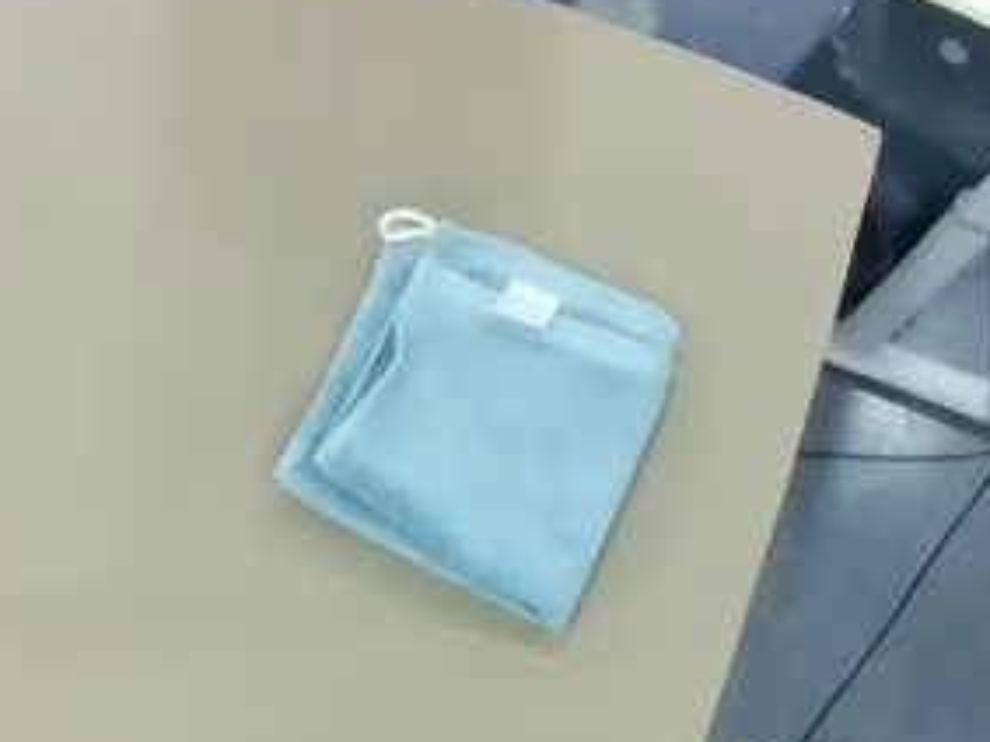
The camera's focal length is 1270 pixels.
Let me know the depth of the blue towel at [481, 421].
68.5 cm.
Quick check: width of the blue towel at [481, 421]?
17.7 cm.
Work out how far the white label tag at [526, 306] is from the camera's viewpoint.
71.1 cm.
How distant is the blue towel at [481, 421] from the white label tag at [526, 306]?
7.6 cm.
